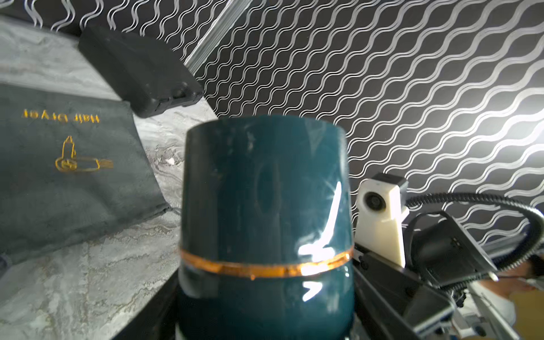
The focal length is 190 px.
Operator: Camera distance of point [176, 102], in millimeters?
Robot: 493
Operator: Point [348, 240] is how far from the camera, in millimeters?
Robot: 72
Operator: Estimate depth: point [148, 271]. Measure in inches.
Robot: 11.6
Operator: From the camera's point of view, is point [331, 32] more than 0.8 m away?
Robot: No.
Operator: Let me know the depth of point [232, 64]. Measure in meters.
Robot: 0.720
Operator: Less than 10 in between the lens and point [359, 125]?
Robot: No.
